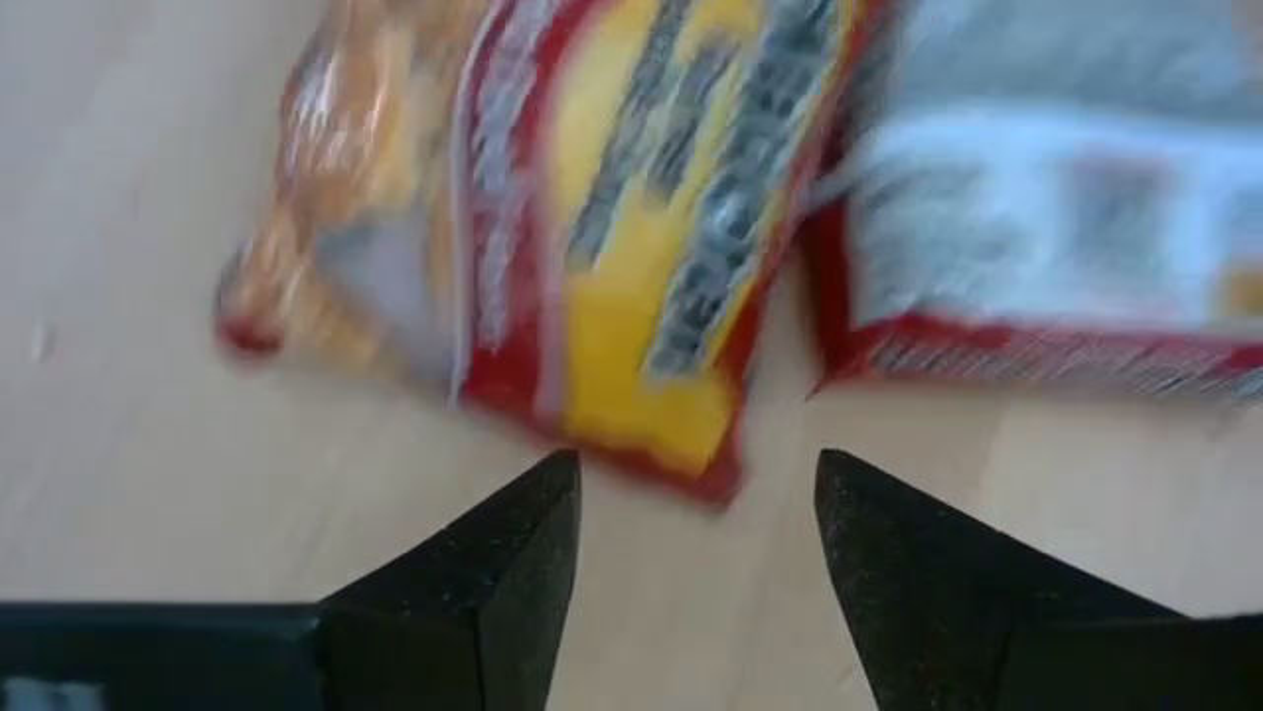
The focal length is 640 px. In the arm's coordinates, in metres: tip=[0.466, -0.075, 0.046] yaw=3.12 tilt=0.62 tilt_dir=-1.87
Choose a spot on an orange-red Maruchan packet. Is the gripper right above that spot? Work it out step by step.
Orange-red Maruchan packet: at (612, 218)
Going straight down, the gripper lands at: (661, 481)
Gap right in the picture ≈ -0.014 m
Gap up in the picture ≈ 0.049 m
Picture right, in the arm's axes = (cos(yaw), sin(yaw)) = (cos(3.12), sin(3.12)) = (-1.000, 0.022)
Picture up, in the arm's axes = (-sin(yaw), cos(yaw)) = (-0.022, -1.000)
Move = gap right · picture right + gap up · picture up = -0.014 · (-1.000, 0.022) + 0.049 · (-0.022, -1.000) = (0.013, -0.049) m
Target = tip + move = (0.466, -0.075) + (0.013, -0.049) = (0.479, -0.124) m
Length of the move = √(0.013² + (-0.049)²) = 0.051 m
Lined up (within 0.02 m)? 0.051 ≥ 0.02, so no
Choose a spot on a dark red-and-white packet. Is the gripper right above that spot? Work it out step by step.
Dark red-and-white packet: at (1066, 196)
Going straight down, the gripper lands at: (661, 481)
Gap right in the picture ≈ 0.090 m
Gap up in the picture ≈ 0.063 m
Picture right, in the arm's axes = (cos(yaw), sin(yaw)) = (cos(3.12), sin(3.12)) = (-1.000, 0.022)
Picture up, in the arm's axes = (-sin(yaw), cos(yaw)) = (-0.022, -1.000)
Move = gap right · picture right + gap up · picture up = 0.090 · (-1.000, 0.022) + 0.063 · (-0.022, -1.000) = (-0.091, -0.061) m
Target = tip + move = (0.466, -0.075) + (-0.091, -0.061) = (0.375, -0.136) m
Length of the move = √((-0.091)² + (-0.061)²) = 0.110 m
Lined up (within 0.02 m)? 0.110 ≥ 0.02, so no
